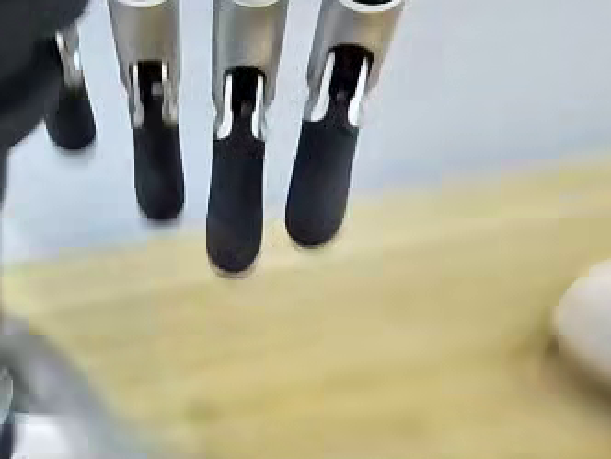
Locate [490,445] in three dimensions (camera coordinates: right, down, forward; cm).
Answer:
(6.5, 7.8, 23.4)

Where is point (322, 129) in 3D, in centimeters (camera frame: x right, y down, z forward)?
(0.4, -2.3, 13.9)

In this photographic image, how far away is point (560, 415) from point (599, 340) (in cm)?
3.5

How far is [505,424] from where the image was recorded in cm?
24.3

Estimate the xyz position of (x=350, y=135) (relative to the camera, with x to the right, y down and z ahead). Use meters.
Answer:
(0.010, -0.022, 0.141)

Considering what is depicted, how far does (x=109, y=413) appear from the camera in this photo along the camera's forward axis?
12.7 cm

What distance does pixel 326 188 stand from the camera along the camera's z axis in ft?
0.464

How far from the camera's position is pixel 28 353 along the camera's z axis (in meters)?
0.125

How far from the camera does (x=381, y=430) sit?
9.80 inches

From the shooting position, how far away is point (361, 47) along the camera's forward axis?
0.131 m

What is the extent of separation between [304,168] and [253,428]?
0.484 feet

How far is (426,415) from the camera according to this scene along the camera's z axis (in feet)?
0.834

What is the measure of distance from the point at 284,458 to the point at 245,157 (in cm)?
14.8

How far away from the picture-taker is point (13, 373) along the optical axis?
12.3 centimetres

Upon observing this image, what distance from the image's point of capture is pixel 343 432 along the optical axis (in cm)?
24.9

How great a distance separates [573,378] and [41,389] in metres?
0.217

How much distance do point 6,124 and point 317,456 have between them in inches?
8.13
